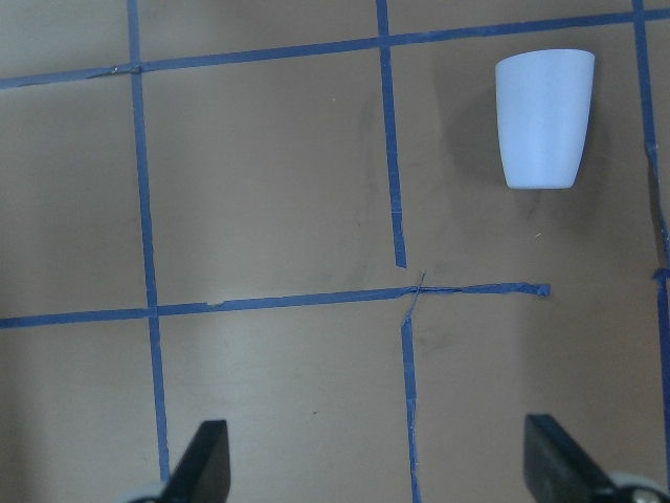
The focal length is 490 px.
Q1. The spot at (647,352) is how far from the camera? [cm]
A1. around 44.7 cm

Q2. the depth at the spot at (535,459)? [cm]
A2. around 13.7 cm

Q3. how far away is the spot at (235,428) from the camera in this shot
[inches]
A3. around 18.5 in

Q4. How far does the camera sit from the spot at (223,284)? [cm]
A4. around 47.2 cm

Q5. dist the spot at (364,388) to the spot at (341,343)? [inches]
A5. around 1.9 in

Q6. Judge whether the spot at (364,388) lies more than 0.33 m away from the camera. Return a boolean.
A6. true

